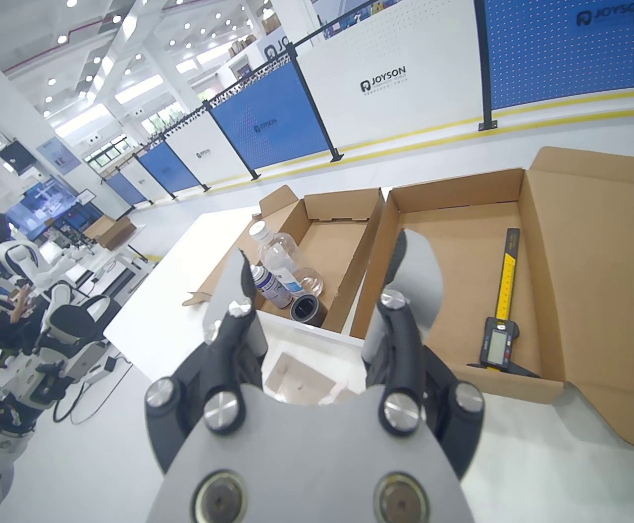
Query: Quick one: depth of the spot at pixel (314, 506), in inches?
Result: Depth: 1.7 in.
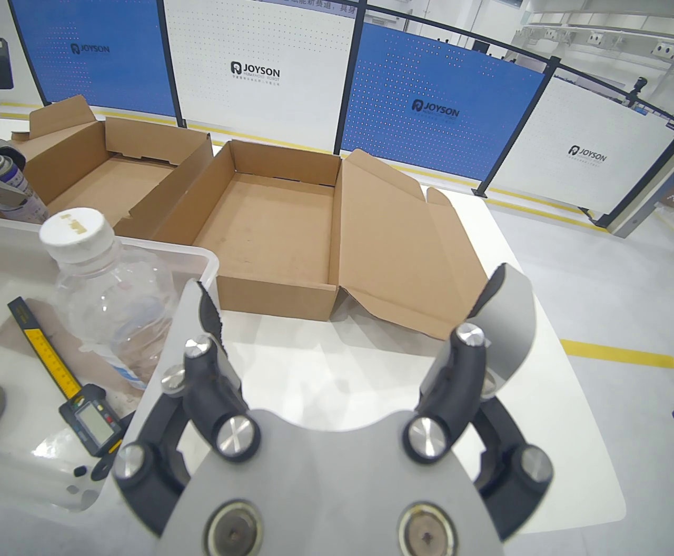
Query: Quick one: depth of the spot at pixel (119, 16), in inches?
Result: Depth: 67.1 in.
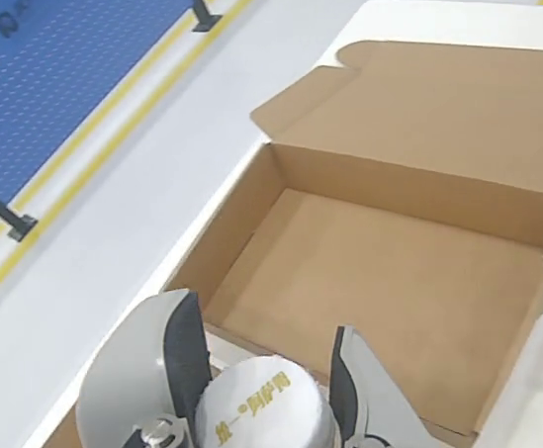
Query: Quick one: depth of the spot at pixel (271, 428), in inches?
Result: Depth: 4.2 in.
